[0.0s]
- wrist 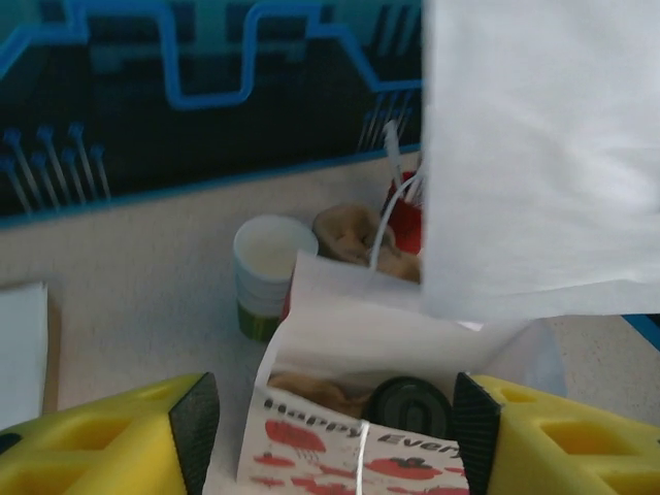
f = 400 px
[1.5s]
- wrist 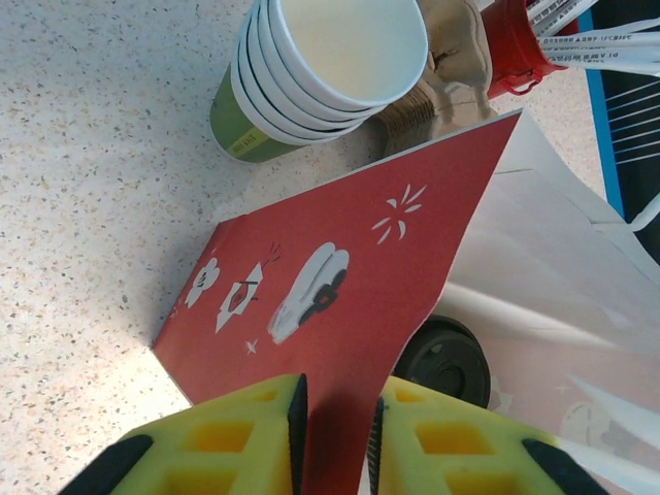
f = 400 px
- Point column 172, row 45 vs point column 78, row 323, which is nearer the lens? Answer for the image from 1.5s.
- point column 78, row 323
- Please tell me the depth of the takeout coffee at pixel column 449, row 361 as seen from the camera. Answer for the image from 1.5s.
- about 9.9 inches
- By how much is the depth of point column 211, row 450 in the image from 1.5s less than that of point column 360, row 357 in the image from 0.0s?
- 13.4 inches
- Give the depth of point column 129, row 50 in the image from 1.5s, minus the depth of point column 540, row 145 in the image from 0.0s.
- 7.1 inches
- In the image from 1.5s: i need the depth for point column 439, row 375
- about 9.8 inches
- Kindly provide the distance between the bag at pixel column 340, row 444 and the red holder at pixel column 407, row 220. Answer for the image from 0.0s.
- about 16.4 inches
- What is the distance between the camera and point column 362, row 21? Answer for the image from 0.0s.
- about 26.0 inches
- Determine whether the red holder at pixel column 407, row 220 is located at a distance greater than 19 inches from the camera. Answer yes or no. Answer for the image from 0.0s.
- yes
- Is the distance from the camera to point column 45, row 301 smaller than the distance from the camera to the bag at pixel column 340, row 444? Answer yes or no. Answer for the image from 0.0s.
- no
